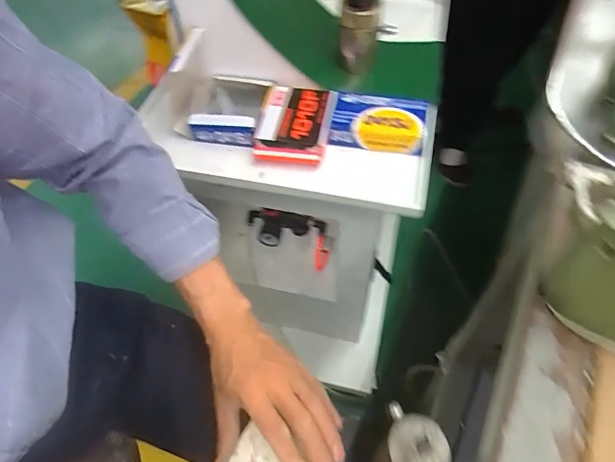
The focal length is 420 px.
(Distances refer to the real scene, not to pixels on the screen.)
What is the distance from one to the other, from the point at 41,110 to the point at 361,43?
0.394 metres

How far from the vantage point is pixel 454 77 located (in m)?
1.203

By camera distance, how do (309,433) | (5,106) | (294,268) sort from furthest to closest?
(294,268)
(309,433)
(5,106)

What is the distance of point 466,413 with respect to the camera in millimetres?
608

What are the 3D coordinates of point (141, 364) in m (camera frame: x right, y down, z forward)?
(-0.161, 0.129, 0.410)

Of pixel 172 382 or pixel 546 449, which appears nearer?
pixel 546 449

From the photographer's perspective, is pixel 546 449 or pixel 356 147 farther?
pixel 356 147

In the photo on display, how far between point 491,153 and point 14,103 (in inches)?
51.31

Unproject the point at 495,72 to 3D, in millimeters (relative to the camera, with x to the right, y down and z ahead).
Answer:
(505, -423, 1131)

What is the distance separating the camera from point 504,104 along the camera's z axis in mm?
1217

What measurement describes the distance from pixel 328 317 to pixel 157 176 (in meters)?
0.550

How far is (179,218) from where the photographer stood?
0.395m

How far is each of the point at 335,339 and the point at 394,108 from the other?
1.873 ft

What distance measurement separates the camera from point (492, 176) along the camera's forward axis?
3.988 feet

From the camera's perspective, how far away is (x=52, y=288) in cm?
34.1

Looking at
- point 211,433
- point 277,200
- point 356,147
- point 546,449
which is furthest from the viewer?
point 277,200

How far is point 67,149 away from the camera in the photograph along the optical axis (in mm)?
327

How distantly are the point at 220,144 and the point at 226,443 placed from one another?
0.346 meters

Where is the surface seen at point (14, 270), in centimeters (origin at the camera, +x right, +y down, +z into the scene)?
(-20.7, 2.8, 29.7)

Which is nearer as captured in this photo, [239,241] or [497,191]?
[239,241]

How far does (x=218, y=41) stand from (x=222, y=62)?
27 mm

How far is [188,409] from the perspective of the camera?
15.38 inches

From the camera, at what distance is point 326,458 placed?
0.335 m
